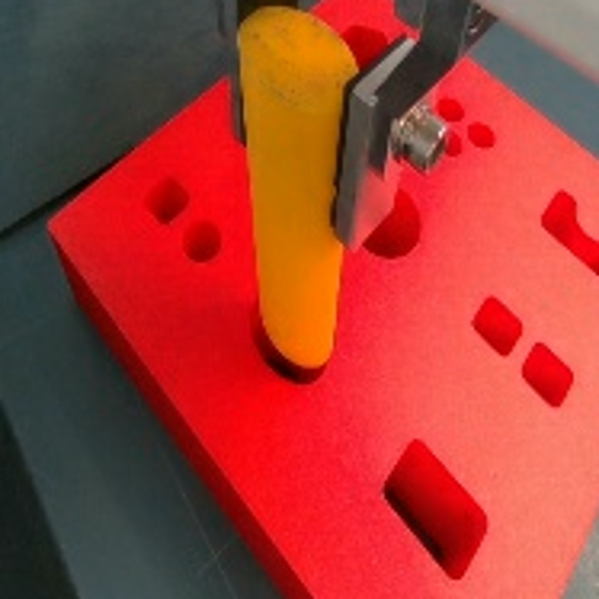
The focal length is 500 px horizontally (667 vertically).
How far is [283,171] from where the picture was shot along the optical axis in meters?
0.127

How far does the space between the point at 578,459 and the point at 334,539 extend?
10.2 cm

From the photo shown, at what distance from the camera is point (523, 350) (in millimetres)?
223

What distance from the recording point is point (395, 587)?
0.179 metres

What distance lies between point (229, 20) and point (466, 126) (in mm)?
184

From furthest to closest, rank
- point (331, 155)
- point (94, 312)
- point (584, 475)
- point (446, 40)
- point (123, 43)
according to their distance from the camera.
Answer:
point (123, 43), point (94, 312), point (584, 475), point (331, 155), point (446, 40)

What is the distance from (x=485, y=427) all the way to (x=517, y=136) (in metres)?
0.135

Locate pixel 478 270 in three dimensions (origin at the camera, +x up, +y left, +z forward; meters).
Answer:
(0.010, -0.083, 0.238)

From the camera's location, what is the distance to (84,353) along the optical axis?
9.95 inches

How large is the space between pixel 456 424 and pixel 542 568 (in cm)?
4.7

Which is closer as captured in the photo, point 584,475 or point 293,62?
point 293,62

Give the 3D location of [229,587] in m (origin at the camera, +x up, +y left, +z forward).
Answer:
(-0.093, 0.030, 0.218)

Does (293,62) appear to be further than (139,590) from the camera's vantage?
No

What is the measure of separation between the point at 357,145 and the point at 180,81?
231mm

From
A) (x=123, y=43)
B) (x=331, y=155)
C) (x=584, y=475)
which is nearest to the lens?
(x=331, y=155)

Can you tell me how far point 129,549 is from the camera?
21.9cm

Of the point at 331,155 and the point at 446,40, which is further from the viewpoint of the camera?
the point at 331,155

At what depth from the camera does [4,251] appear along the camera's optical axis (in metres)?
0.271

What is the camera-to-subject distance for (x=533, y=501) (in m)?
0.197

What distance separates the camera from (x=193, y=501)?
0.230 m

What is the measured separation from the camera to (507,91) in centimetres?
29.1

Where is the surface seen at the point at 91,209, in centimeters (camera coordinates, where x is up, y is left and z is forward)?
(3.2, 9.8, 22.9)

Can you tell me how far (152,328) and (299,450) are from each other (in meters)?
0.072
